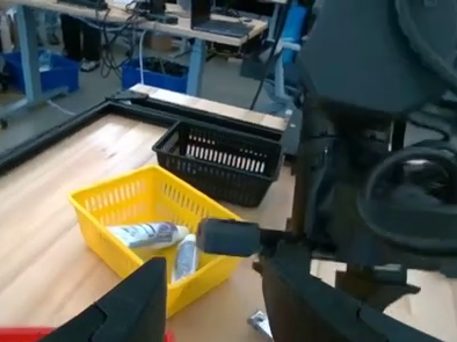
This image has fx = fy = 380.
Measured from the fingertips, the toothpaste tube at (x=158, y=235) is 0.25 m away.
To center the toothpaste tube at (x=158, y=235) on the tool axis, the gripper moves 0.03 m to the left and 0.09 m down.
